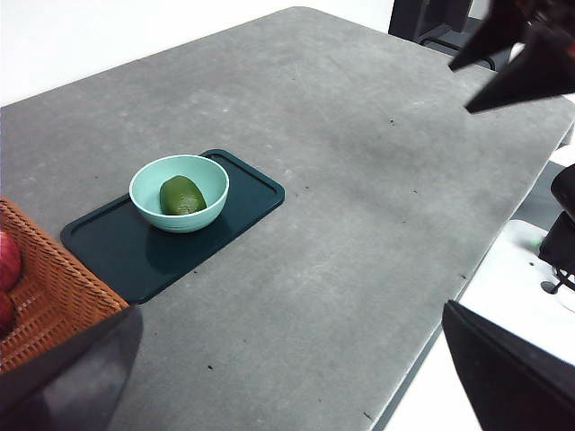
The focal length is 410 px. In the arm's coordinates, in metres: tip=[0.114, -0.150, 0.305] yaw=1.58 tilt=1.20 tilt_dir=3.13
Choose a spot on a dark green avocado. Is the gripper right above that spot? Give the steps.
Dark green avocado: pixel (181, 194)
Spot straight below the gripper: below the image
Offset right in the image: about -0.140 m
Offset up in the image: about 0.345 m
Image right, in the arm's axes = (cos(yaw), sin(yaw)) = (cos(1.58), sin(1.58)) = (-0.009, 1.000)
Image up, in the arm's axes = (-sin(yaw), cos(yaw)) = (-1.000, -0.009)
Move = offset right * image right + offset up * image up = -0.140 * (-0.009, 1.000) + 0.345 * (-1.000, -0.009) = (-0.344, -0.143) m
Target = tip + move = (0.114, -0.150) + (-0.344, -0.143) = (-0.230, -0.293) m
Length of the move = sqrt((-0.344)^2 + (-0.143)^2) = 0.373 m
Lined up (within 0.02 m)? 0.373 >= 0.02, so no
